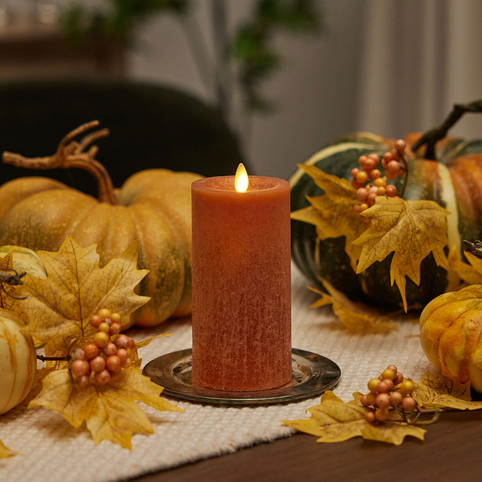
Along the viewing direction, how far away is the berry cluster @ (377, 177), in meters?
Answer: 0.880 meters
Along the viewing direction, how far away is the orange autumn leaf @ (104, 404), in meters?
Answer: 0.710 meters
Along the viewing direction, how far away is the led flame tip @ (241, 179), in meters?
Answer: 0.766 meters
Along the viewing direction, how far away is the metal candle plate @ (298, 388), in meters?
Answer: 0.773 meters
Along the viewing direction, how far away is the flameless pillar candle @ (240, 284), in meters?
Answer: 0.755 meters
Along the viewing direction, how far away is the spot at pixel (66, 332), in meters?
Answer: 0.734 meters
